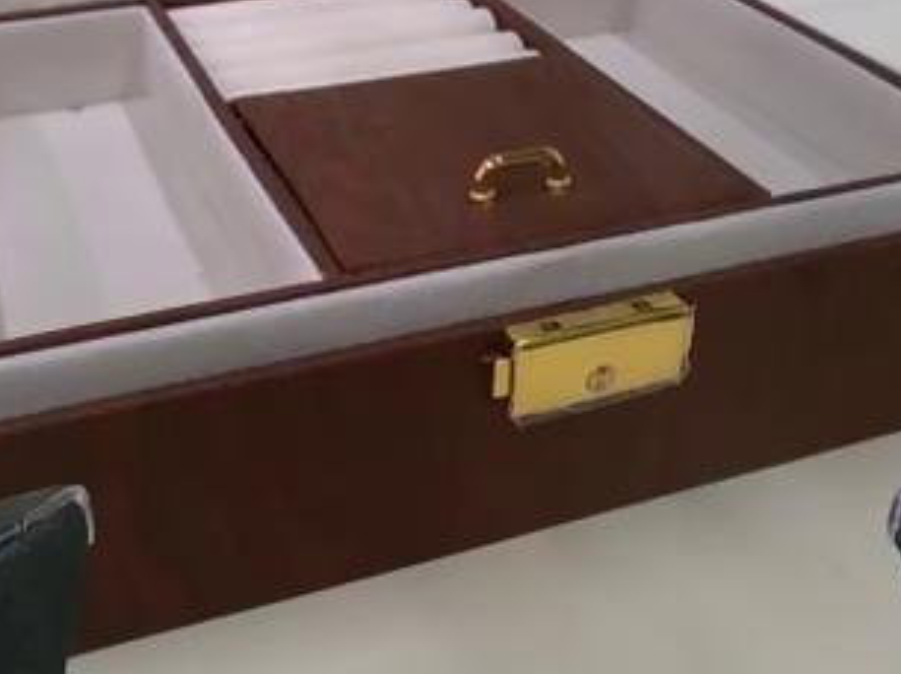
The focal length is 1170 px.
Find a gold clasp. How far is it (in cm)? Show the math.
Location: (592, 359)
Endpoints: (491, 382), (691, 329)
Size in the image = √((691 − 491)² + (382 − 329)²) = 207 px
Actual size ≈ 3.7 cm
Depth = focal length × actual size ÷ size in the image = 1170 × 3.7 ÷ 207 = 20.9 cm
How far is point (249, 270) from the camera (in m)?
0.212
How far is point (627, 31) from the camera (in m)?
0.350
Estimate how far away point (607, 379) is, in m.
0.201
